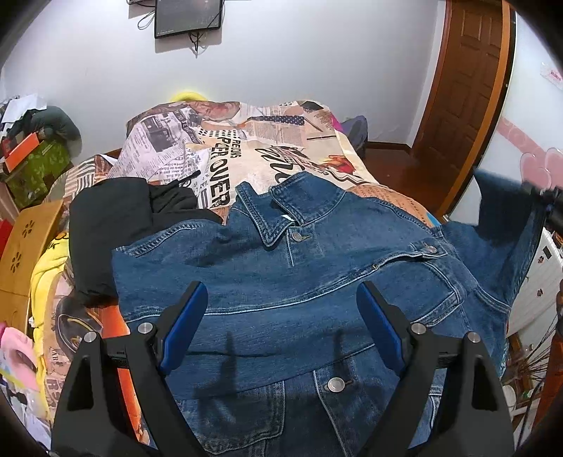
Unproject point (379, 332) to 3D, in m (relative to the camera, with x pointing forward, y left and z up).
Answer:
(0.079, -0.043, -0.046)

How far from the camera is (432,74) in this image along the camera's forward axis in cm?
120.7

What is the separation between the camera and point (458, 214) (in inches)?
38.31

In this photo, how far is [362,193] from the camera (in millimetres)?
344

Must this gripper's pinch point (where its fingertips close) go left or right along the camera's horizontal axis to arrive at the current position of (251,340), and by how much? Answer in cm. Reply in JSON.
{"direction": "left", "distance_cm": 2.6}

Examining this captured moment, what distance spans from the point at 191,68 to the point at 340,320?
140.7cm

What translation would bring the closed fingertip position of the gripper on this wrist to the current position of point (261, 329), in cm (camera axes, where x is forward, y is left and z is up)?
(4.6, 1.8, -5.6)

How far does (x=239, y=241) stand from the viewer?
266mm

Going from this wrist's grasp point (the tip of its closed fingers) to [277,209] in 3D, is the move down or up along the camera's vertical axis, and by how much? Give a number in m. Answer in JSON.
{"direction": "up", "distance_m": 0.060}

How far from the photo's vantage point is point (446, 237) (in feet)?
0.929

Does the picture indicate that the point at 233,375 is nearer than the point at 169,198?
Yes

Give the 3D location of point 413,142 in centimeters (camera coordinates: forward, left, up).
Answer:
(175.3, -132.2, 85.6)

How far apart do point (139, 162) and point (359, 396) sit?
0.586m

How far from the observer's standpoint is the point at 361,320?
0.185 meters

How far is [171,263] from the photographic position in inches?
9.15

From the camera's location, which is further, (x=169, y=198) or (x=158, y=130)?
(x=158, y=130)

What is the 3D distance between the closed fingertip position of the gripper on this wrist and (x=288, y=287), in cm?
10.5

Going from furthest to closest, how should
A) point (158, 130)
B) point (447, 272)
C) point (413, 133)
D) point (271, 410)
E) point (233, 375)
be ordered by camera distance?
point (413, 133), point (158, 130), point (447, 272), point (233, 375), point (271, 410)

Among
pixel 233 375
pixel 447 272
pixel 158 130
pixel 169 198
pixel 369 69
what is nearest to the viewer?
pixel 233 375

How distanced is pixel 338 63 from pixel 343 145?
0.984 meters

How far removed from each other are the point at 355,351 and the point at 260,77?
1.441 meters

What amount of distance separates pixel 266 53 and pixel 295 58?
194 millimetres

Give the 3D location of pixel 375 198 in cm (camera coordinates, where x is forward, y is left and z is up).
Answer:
(32.0, -15.0, 4.6)

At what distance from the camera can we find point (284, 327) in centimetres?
17.7

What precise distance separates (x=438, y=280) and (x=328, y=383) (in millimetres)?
161

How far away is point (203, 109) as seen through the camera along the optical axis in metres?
0.590

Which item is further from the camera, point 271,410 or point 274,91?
point 274,91
